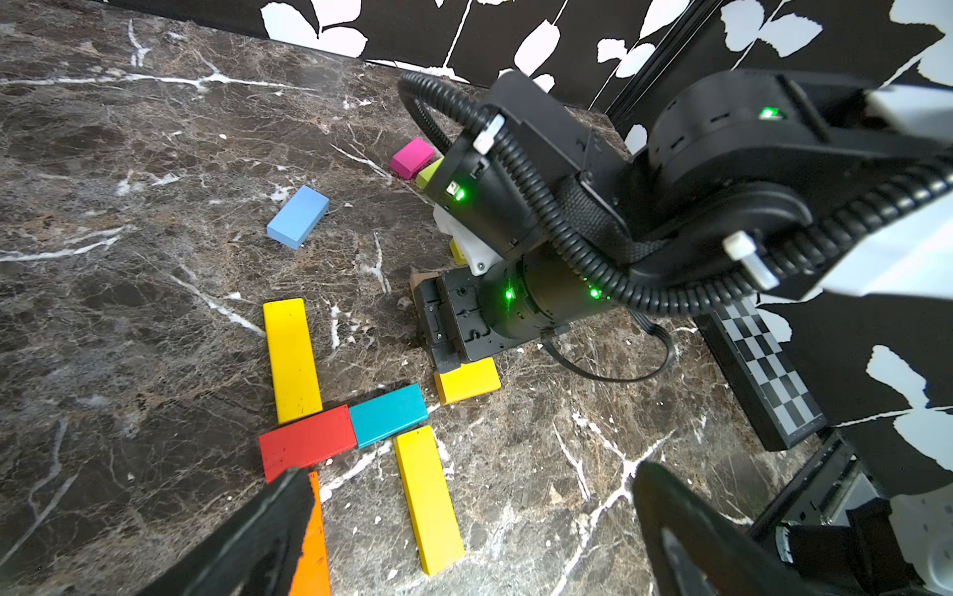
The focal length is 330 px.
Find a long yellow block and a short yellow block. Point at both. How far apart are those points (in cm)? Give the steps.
Long yellow block: pixel (292, 360), depth ≈ 25.8 cm
Short yellow block: pixel (466, 381), depth ≈ 30.8 cm
Offset across the image ≈ 13.8 cm
Depth offset = 30.8 - 25.8 = 5.0 cm
Straight-line distance = sqrt(offset across the image^2 + depth offset^2) = sqrt(13.8^2 + 5.0^2) = 14.7 cm
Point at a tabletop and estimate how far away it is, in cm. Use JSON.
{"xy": [128, 258], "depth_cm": 25.6}
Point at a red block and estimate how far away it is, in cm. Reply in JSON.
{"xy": [307, 441], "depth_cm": 23.7}
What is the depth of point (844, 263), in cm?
12.2
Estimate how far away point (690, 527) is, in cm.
7.2
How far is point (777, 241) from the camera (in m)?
0.115
